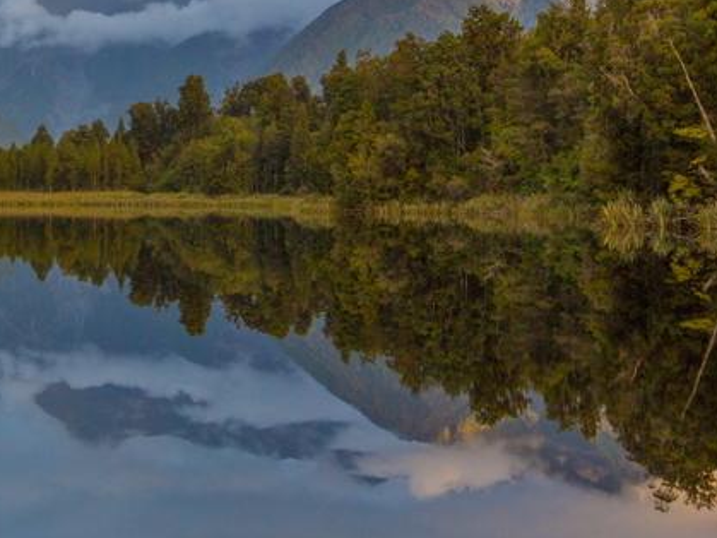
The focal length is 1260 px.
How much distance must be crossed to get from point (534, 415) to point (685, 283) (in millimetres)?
18771

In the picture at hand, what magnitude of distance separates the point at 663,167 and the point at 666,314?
41987 mm

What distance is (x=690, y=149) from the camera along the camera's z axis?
214 feet

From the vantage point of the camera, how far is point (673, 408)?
15.8 m

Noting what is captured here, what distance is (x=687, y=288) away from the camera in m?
31.7

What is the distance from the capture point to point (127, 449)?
13.2 meters

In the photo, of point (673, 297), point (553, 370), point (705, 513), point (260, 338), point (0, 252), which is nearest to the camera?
point (705, 513)

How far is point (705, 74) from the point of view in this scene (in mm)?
65070

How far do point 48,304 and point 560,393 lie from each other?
17392 mm

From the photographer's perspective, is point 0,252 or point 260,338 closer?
point 260,338

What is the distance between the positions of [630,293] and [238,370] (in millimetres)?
13503

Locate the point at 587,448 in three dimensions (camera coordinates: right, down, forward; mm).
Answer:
(2399, 1869, 13621)

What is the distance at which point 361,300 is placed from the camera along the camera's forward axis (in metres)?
31.5

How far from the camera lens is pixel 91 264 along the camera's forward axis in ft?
152

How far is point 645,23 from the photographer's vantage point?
2612 inches

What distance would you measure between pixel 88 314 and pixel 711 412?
55.3 feet

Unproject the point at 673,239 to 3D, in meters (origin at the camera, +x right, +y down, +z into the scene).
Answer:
(13.95, -1.39, 57.12)

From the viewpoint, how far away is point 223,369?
20.1 meters

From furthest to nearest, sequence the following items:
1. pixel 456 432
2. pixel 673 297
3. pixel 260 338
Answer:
pixel 673 297, pixel 260 338, pixel 456 432

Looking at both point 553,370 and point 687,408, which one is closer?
point 687,408

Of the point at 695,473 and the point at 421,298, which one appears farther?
the point at 421,298

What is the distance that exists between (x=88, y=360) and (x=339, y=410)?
6311 millimetres

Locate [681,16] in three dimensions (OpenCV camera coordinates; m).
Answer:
(17.35, -13.60, 68.17)
